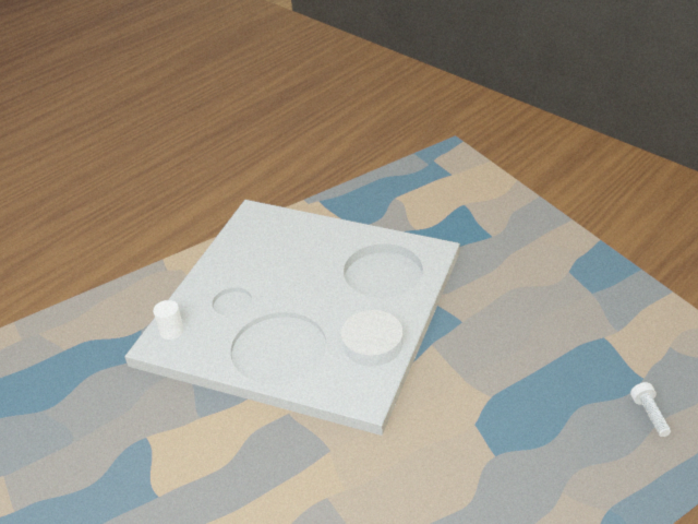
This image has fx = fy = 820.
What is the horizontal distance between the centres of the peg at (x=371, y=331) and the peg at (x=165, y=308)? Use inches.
4.3 inches
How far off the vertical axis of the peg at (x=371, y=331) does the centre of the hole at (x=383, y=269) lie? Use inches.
2.3 inches
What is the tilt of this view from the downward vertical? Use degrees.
48 deg
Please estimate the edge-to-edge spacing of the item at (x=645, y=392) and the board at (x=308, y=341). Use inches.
4.4 inches
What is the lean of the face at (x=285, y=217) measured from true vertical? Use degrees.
90 deg
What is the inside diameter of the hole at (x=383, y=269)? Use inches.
1.8 inches
